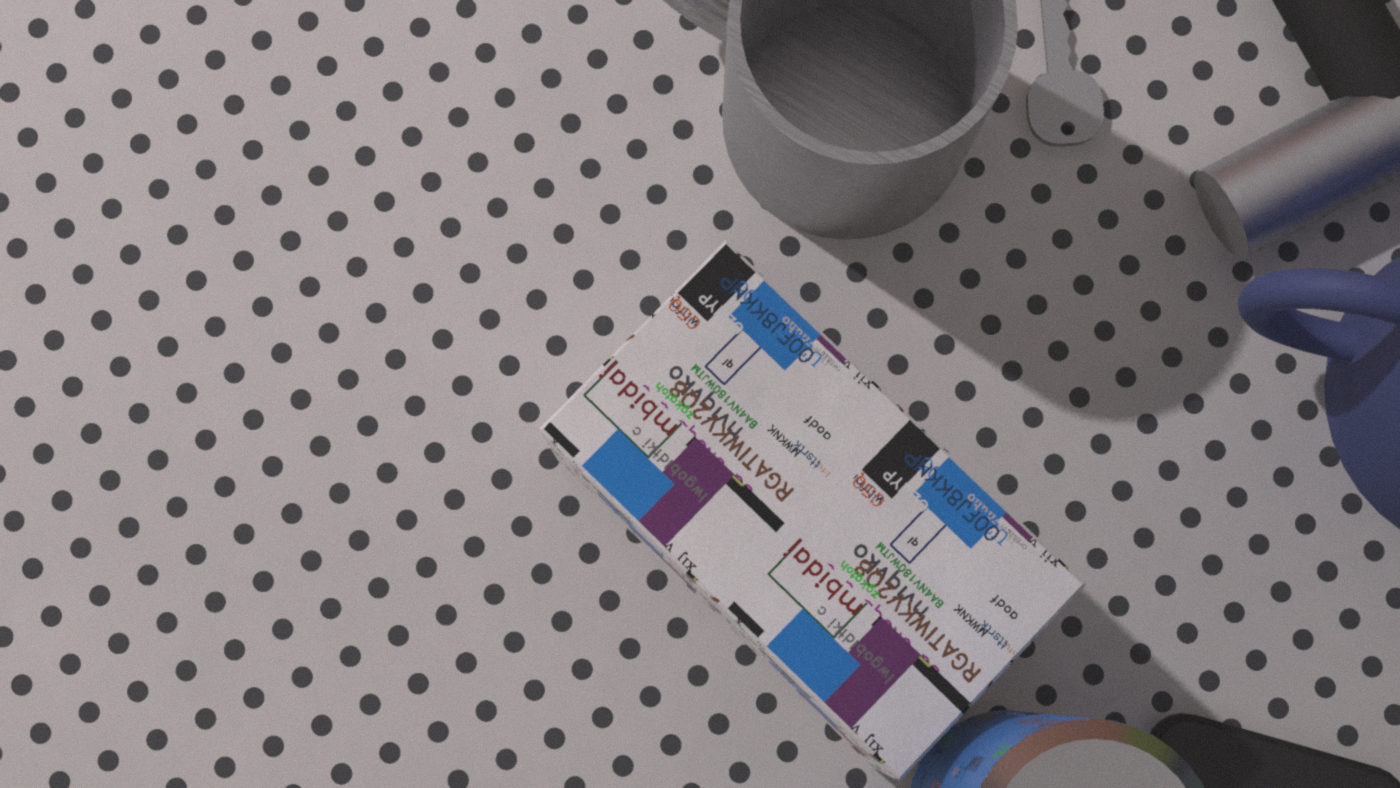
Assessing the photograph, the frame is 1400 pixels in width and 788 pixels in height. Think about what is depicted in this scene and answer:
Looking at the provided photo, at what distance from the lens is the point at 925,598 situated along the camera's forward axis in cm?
52.0

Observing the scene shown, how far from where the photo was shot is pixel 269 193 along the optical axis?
0.610 meters

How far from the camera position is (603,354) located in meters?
0.605

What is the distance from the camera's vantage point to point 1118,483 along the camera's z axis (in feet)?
1.972

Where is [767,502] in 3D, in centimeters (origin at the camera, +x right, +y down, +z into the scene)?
(1.6, 2.6, 52.3)

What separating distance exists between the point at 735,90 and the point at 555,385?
0.107 meters

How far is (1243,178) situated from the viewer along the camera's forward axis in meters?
0.586

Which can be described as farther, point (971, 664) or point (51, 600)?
point (51, 600)

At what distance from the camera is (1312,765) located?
1.915ft

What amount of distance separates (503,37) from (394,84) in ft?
0.108

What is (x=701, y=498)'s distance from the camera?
0.523 m

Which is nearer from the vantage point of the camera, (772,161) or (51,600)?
(772,161)

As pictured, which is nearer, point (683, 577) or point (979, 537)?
point (979, 537)

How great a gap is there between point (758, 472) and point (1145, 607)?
0.135 meters

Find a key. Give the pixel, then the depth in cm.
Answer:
(1062, 88), 61.1 cm

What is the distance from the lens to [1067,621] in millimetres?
596

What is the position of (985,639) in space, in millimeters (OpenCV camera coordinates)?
(67, 58, 519)

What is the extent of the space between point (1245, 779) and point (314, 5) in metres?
0.329
